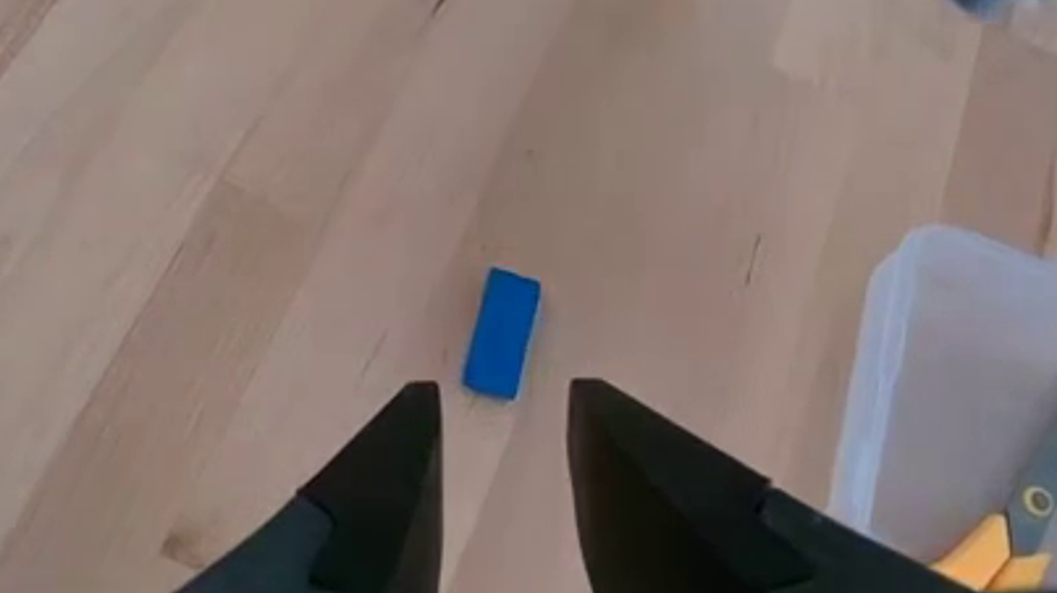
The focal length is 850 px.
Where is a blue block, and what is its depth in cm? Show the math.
Location: (502, 331)
Edges: (488, 397), (517, 275)
Span in pixels = √((517 - 488)² + (397 - 275)²) = 125 px
Physical span ≈ 5.0 cm
Depth = focal length × physical span / span in pixels = 850 × 5.0 / 125 = 34.0 cm
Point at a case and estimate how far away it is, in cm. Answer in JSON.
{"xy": [908, 379], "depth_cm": 33.8}
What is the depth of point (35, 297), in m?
0.304
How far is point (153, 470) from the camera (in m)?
0.290
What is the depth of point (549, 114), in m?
0.361
